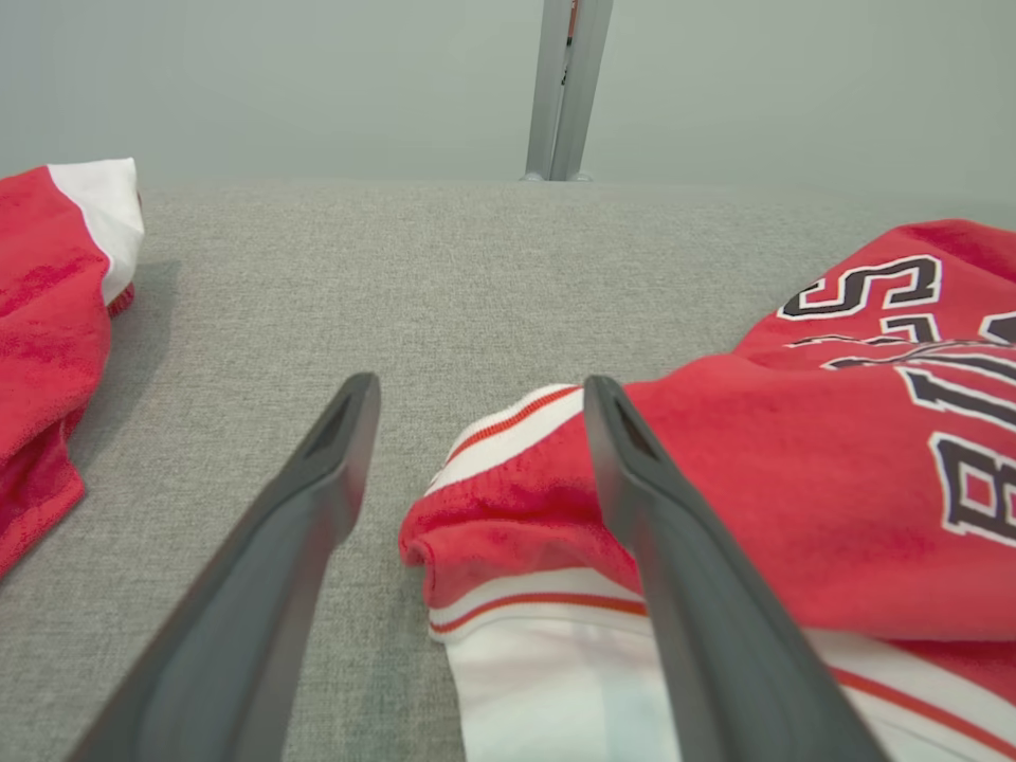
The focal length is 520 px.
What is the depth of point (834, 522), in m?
0.115
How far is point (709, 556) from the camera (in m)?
0.066
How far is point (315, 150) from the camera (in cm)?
62.3
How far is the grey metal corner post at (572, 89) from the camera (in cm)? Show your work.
Actual span ≈ 7.3 cm
Opposite edges: (535, 86), (595, 92)
Span in pixels = sqrt((595 - 535)^2 + (92 - 86)^2) = 60 px
Depth = focal length * actual span / span in pixels = 520 * 7.3 / 60 = 63.3 cm
